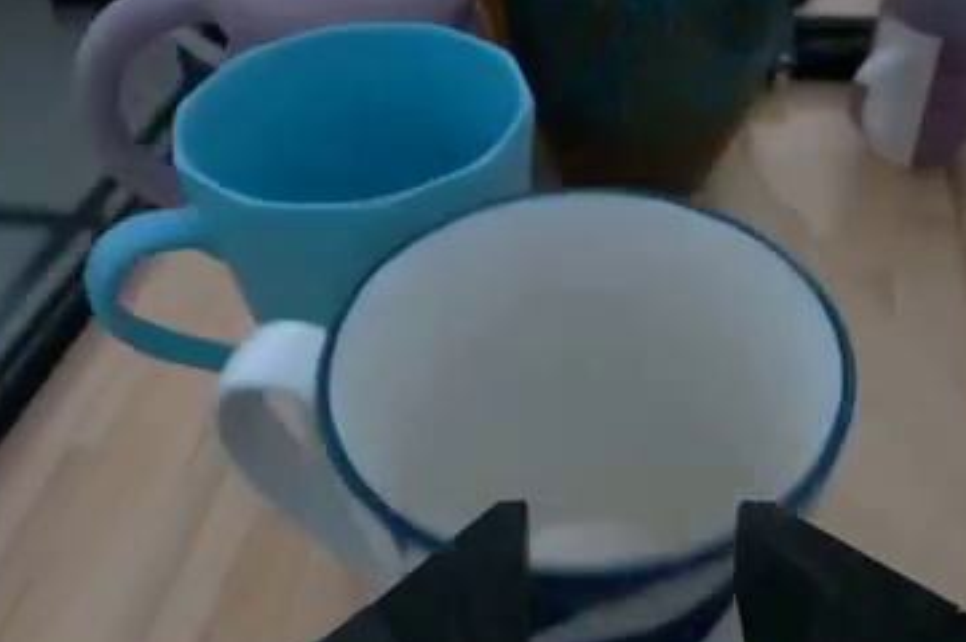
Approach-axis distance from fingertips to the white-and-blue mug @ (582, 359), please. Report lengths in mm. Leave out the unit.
76

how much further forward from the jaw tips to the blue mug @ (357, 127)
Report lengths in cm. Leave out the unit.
16.9

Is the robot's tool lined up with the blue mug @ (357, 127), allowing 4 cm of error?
No

